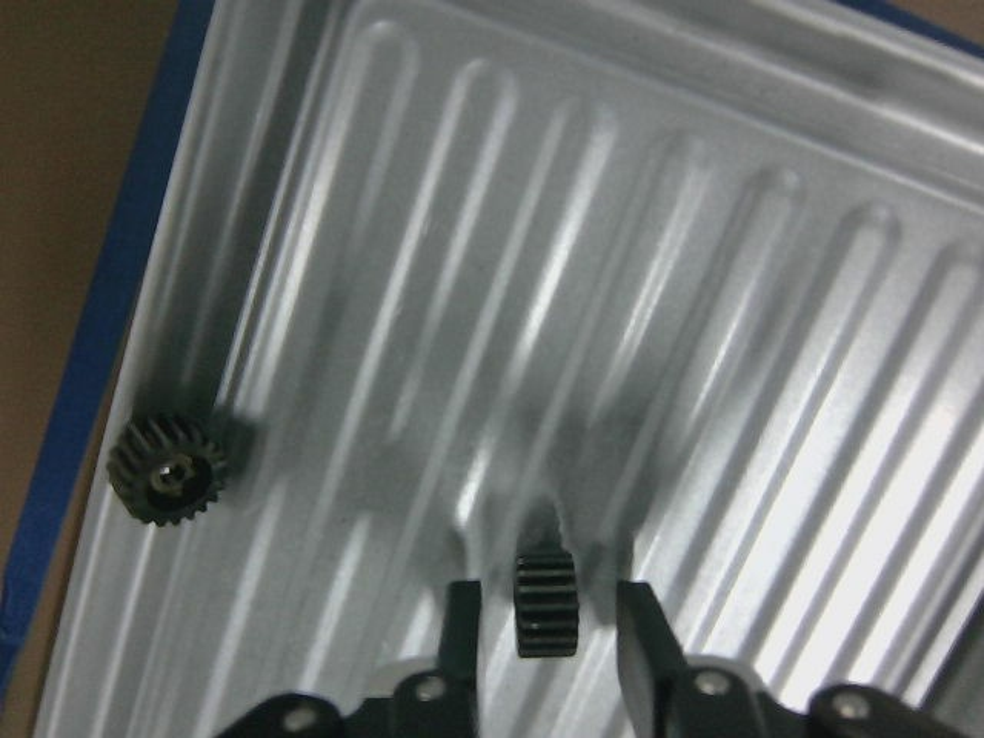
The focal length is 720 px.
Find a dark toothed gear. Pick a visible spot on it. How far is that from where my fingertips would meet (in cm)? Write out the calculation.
Where the fingertips would meet: pixel (547, 626), depth ≈ 16.0 cm
Dark toothed gear: pixel (165, 468), depth ≈ 14.4 cm
Forward = object depth - fingertip depth = 14.4 - 16.0 = -1.6 cm
Right of the fingertips ≈ -7.8 cm
Down from the fingertips ≈ -3.8 cm
Straight-line distance = √(forward² + right² + down²) = √((-1.6)² + (-7.8)² + (-3.8)²) = 8.8 cm
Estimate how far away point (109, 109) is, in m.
0.148
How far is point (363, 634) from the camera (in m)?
0.165
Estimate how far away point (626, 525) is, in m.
0.156
